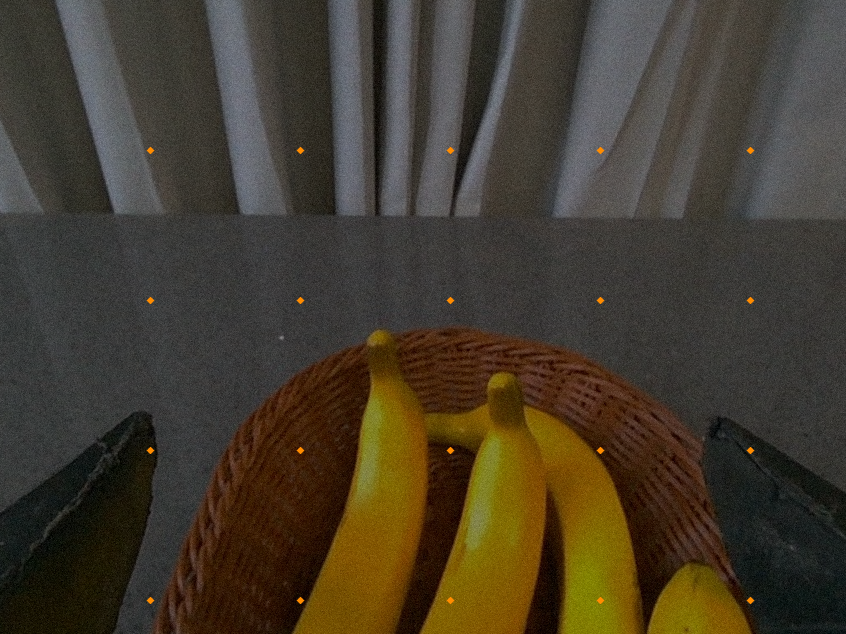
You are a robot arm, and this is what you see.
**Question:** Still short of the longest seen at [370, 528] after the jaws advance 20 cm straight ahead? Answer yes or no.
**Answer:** no

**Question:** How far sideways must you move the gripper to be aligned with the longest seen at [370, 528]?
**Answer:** left: 1.0 cm

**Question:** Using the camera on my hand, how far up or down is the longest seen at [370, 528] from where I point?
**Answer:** down: 15.4 cm

